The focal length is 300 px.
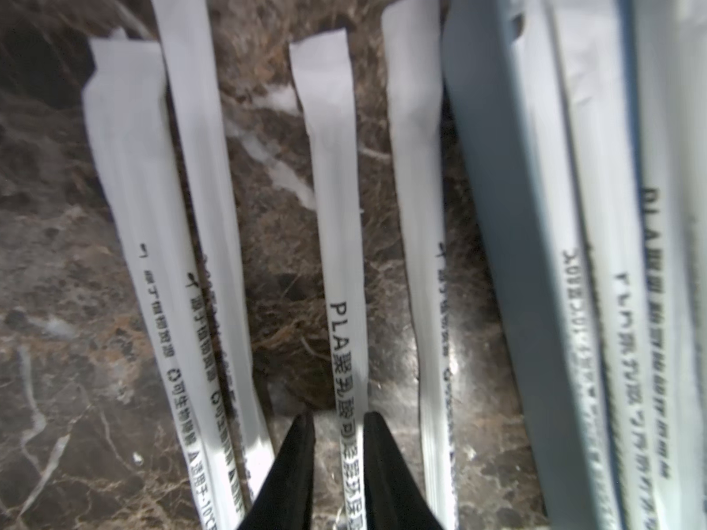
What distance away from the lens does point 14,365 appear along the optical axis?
93mm

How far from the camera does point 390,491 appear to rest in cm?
6.6

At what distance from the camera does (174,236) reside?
81mm

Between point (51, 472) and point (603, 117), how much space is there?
7.98 inches

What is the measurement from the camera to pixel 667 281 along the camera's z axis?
0.09m

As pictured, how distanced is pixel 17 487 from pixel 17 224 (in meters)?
0.10

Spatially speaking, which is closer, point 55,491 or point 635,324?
point 635,324

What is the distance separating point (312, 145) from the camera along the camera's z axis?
0.08m

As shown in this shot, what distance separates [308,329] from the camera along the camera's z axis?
94mm

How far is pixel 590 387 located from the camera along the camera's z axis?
9.1 cm

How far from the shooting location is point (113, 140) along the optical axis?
75 mm

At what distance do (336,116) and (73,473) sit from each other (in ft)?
0.49

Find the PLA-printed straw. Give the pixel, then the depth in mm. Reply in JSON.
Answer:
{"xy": [336, 206], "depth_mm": 85}

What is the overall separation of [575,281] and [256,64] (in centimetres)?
9.9

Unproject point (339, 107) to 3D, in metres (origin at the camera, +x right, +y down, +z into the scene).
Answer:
(-0.004, -0.040, 0.079)

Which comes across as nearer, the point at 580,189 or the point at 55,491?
the point at 580,189

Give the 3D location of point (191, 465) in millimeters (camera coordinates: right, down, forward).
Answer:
(-56, 65, 100)
